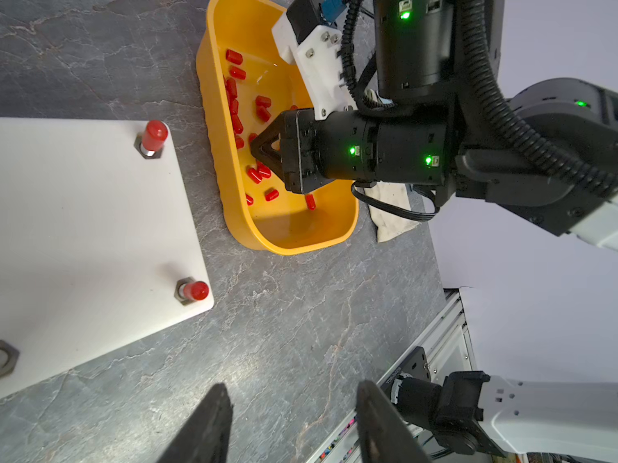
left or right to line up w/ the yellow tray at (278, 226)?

left

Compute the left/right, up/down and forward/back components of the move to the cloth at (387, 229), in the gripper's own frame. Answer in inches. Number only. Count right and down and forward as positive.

[6.8, 4.4, 14.8]

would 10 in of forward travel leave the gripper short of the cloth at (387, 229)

yes

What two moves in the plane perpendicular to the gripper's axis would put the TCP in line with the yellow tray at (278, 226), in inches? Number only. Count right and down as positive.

[-0.5, 1.9]

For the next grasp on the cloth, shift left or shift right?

right

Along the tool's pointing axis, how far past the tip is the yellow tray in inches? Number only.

9.8

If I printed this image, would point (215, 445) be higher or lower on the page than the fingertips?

lower

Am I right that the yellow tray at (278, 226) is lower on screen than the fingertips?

no

